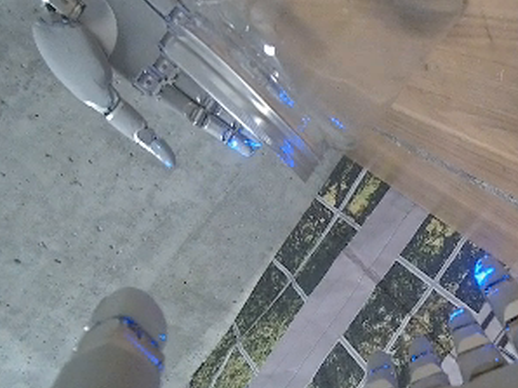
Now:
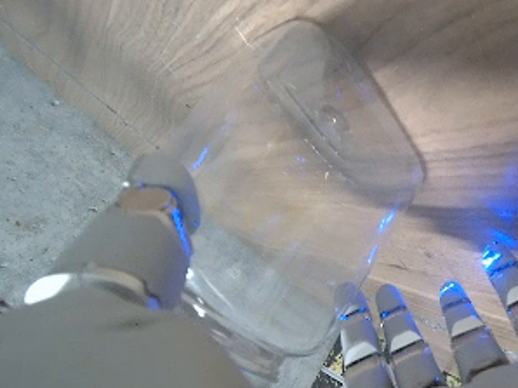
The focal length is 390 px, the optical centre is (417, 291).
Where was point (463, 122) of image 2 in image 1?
out of view
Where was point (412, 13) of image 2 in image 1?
out of view
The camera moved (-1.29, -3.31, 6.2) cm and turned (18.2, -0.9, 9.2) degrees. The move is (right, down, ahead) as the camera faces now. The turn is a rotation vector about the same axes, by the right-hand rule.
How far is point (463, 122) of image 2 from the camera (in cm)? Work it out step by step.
Same point in image 1: out of view, so can't triangulate
Depth by eye ~ 13.5 cm
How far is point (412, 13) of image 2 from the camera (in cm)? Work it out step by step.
Same point in image 1: out of view, so can't triangulate
Depth by eye ~ 11.1 cm
